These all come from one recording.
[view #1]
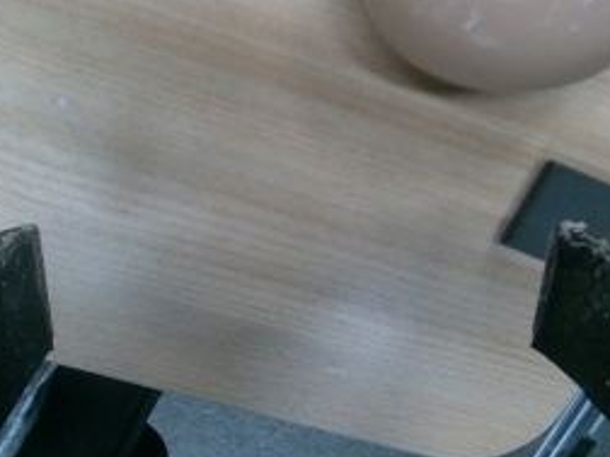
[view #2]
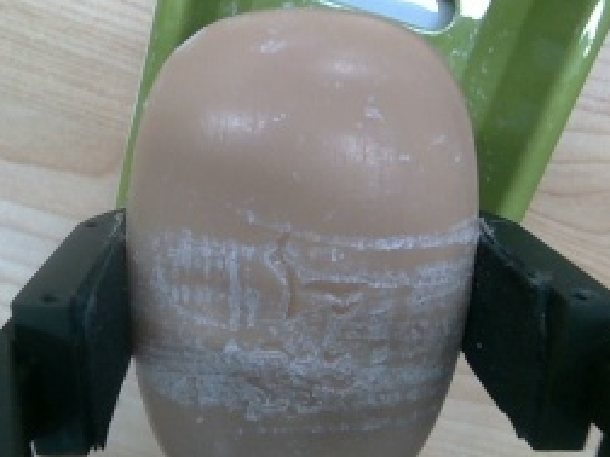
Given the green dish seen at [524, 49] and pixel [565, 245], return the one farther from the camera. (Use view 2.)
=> pixel [565, 245]
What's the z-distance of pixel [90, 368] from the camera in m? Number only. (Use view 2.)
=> 0.067
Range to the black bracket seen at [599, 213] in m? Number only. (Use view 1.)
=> 0.117
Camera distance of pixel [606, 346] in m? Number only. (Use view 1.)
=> 0.079
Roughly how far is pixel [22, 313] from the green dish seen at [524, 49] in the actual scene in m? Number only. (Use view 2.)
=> 0.123
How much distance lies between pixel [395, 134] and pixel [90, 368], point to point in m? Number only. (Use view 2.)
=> 0.051
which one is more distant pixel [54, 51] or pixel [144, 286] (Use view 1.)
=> pixel [144, 286]
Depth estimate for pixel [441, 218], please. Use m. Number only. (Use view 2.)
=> 0.078
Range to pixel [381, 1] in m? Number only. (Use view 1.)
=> 0.086
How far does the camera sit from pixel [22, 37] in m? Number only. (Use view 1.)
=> 0.098
